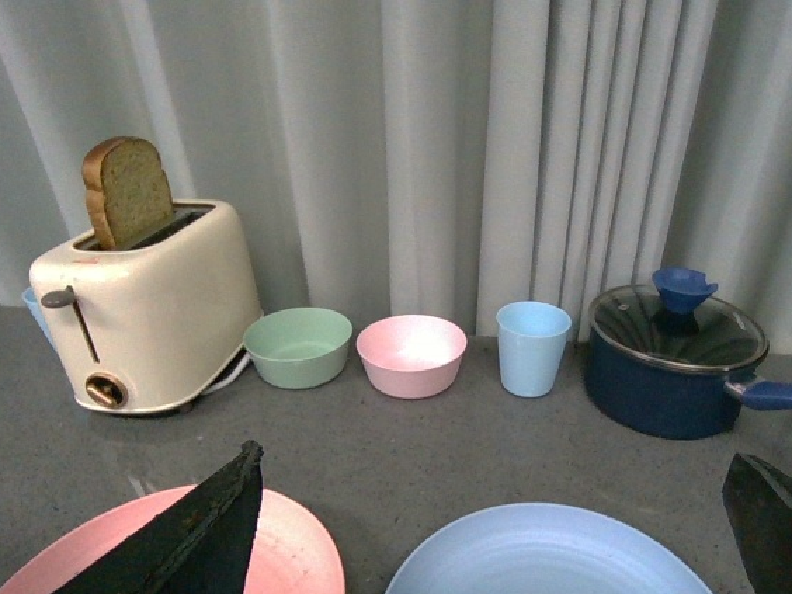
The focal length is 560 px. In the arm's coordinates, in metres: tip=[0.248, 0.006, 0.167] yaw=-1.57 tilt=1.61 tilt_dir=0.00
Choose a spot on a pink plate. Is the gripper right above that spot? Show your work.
Pink plate: at (295, 561)
Spot straight below the gripper: below the picture
Offset right in the picture: about -0.118 m
Offset up in the picture: about 0.194 m
Picture right, in the arm's axes = (cos(yaw), sin(yaw)) = (cos(-1.57), sin(-1.57)) = (0.001, -1.000)
Picture up, in the arm's axes = (-sin(yaw), cos(yaw)) = (1.000, 0.001)
Move = offset right * picture right + offset up * picture up = -0.118 * (0.001, -1.000) + 0.194 * (1.000, 0.001) = (0.194, 0.118) m
Goal = tip + move = (0.248, 0.006) + (0.194, 0.118) = (0.442, 0.124) m
Distance to move = sqrt(0.194^2 + 0.118^2) = 0.227 m
Lined up (within 0.02 m)? 0.227 >= 0.02, so no
